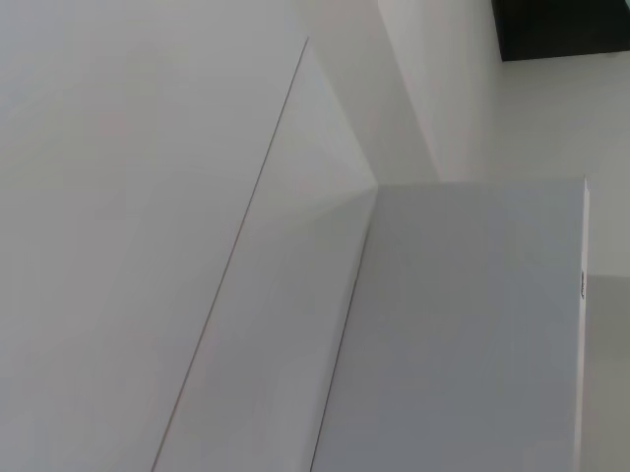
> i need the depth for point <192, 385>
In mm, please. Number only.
684
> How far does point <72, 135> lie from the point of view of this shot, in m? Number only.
0.532
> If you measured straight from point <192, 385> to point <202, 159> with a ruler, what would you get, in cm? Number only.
26.0
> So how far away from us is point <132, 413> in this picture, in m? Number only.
0.601
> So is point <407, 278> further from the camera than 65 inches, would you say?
no
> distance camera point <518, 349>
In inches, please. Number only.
35.9
